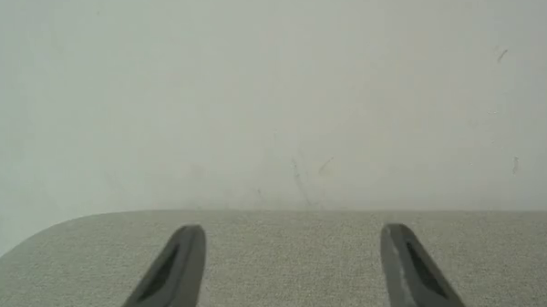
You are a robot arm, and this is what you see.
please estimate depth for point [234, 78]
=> 0.527 metres
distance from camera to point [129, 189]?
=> 0.637 metres
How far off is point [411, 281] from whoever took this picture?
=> 0.080 metres
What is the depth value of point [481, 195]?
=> 0.519 metres
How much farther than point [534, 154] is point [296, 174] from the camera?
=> 0.084 metres
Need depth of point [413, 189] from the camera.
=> 0.537 metres
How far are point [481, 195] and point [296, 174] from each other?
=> 0.226 metres
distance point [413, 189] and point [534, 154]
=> 0.141 metres
